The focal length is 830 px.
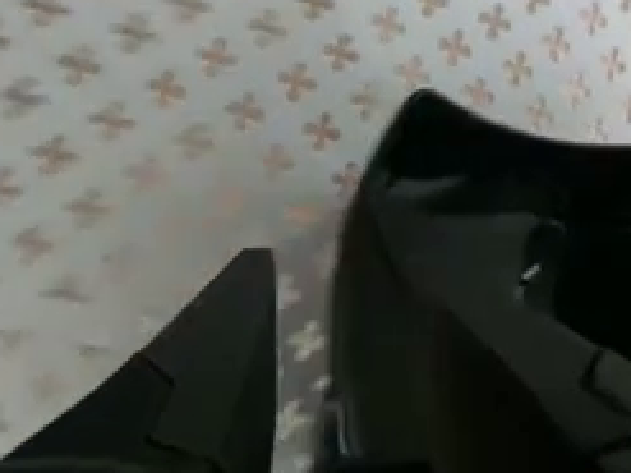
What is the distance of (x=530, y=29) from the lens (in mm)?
176

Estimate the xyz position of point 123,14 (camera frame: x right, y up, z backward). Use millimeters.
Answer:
(-34, 39, -142)

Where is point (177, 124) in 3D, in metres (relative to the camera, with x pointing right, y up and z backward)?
(-0.025, 0.021, -0.150)

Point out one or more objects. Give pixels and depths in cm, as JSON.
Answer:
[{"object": "black wavy-rimmed mini plate", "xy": [591, 218], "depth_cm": 17.7}]

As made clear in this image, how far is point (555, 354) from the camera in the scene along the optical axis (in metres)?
0.078

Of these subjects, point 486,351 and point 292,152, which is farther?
point 292,152

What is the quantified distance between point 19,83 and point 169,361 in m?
0.082

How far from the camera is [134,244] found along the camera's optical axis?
0.492 ft

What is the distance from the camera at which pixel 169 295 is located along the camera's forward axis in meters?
0.154

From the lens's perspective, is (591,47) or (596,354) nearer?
(596,354)

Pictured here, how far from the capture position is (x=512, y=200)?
0.573ft

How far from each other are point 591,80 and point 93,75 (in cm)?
10.9

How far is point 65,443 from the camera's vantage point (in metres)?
0.062

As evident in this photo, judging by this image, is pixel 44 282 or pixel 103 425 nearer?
pixel 103 425

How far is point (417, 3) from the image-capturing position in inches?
6.49

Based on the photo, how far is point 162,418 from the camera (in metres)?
0.065

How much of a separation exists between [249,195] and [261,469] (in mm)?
75

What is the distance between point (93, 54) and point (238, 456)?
3.68 inches
